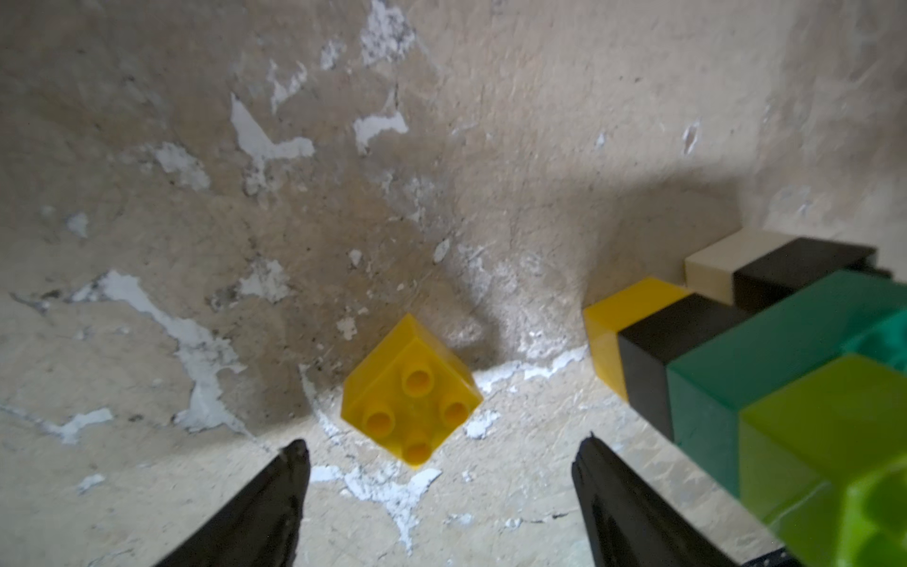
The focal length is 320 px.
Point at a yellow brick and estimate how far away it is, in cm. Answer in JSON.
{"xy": [411, 392], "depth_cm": 9.0}
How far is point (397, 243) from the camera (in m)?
0.10
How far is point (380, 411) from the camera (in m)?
0.09
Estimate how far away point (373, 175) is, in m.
0.10
